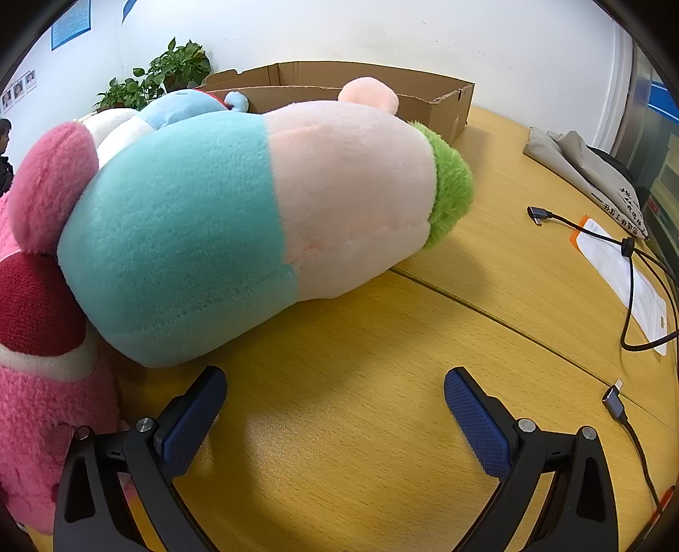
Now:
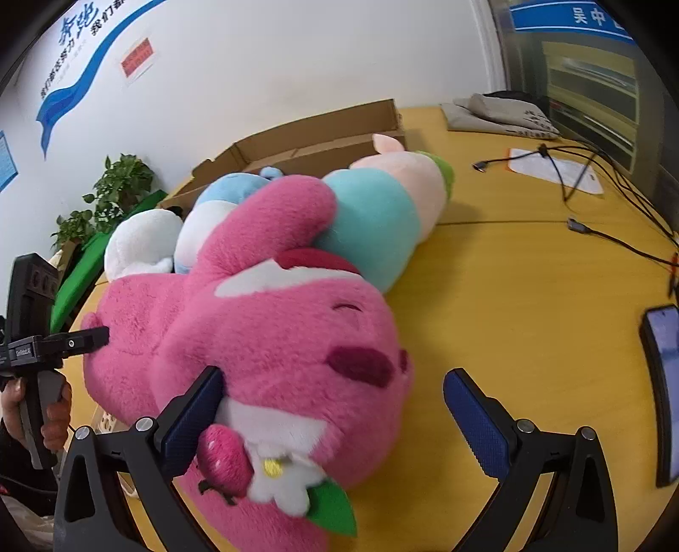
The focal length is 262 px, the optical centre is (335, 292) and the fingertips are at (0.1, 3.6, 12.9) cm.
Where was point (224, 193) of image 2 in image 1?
[154, 112]
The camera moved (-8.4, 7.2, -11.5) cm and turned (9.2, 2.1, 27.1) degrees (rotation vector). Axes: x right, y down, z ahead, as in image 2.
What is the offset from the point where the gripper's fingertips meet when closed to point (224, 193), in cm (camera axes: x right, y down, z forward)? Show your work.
Match in image 1: (154, 112)
Lens distortion: too large to triangulate
Estimated depth ≈ 27.0 cm
Right of the camera ≈ -12.9 cm
Down from the camera ≈ -11.5 cm
From the fingertips = (right, down, depth) - fingertips = (-12.9, -11.5, 27.0) - (0.1, 3.6, 12.9) = (-13.0, -15.1, 14.1) cm
If I closed now, would that point be between the fingertips? no
